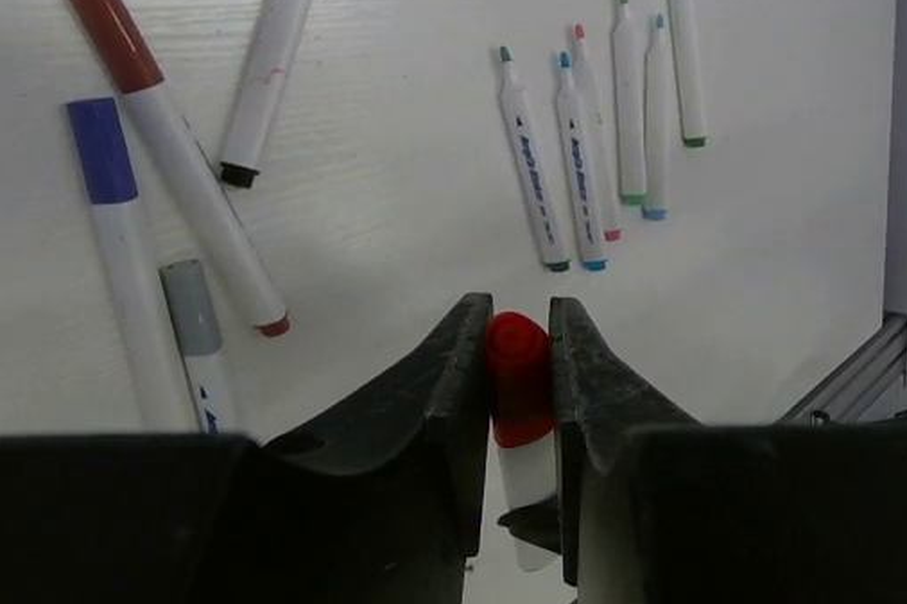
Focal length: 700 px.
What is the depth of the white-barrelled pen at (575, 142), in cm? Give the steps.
True span ≈ 10.9 cm
Opposite edges: (561, 52), (595, 268)
Span in pixels = √((595 - 561)² + (268 - 52)²) = 219 px
Depth = focal length × true span / span in pixels = 700 × 10.9 / 219 = 34.8 cm
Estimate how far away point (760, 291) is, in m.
0.51
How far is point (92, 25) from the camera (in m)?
0.20
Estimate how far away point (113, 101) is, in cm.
20.1
